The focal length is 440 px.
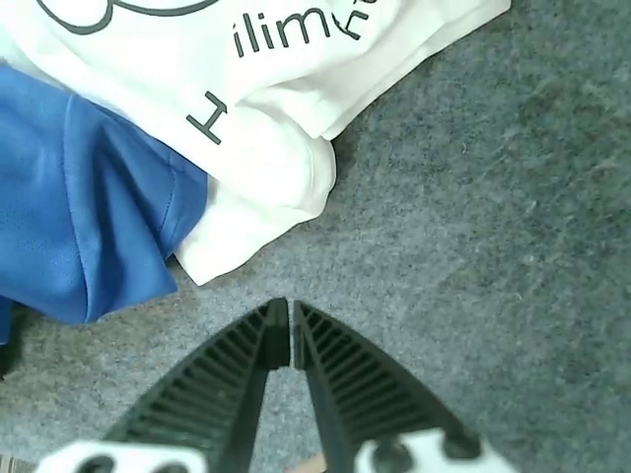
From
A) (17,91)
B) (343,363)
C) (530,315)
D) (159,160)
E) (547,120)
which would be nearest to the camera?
(343,363)

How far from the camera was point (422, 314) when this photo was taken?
9.33 inches

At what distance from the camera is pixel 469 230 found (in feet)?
0.740

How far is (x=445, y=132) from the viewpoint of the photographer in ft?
0.704

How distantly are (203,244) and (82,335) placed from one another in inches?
3.68

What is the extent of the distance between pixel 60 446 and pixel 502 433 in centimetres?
25.8

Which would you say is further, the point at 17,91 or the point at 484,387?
the point at 484,387

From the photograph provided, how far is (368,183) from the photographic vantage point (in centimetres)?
22.2

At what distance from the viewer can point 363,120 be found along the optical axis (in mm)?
215

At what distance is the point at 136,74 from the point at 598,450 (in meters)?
0.310

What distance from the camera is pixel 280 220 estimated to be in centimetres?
21.6

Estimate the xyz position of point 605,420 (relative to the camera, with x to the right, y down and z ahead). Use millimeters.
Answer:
(164, 102, 249)

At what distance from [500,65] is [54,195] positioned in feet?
0.657

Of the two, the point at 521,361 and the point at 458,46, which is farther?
the point at 521,361

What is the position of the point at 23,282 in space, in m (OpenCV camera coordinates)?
(-0.112, 0.017, 0.172)

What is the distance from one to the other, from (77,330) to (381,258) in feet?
0.566

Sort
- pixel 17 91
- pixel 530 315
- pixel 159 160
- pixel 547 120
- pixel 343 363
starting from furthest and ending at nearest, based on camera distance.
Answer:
pixel 530 315 → pixel 547 120 → pixel 159 160 → pixel 17 91 → pixel 343 363

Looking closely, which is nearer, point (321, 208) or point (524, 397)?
point (321, 208)

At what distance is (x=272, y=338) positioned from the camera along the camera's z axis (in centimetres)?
11.7

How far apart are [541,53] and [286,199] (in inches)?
5.31

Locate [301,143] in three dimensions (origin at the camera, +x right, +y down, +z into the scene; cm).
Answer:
(-0.5, -4.0, 18.8)

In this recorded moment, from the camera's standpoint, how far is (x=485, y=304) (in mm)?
234

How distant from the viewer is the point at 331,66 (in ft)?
0.589
